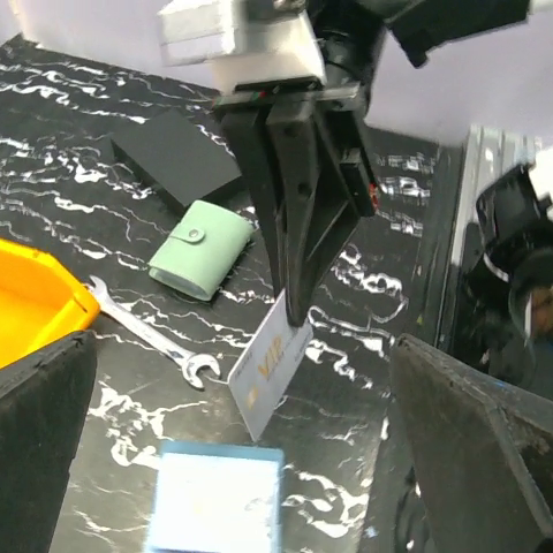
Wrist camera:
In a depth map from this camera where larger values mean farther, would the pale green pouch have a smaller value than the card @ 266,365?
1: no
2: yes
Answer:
1
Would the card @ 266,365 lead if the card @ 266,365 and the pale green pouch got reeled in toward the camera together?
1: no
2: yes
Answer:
2
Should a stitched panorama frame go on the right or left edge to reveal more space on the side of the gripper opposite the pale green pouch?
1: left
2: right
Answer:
2
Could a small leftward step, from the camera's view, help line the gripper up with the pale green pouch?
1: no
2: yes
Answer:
2
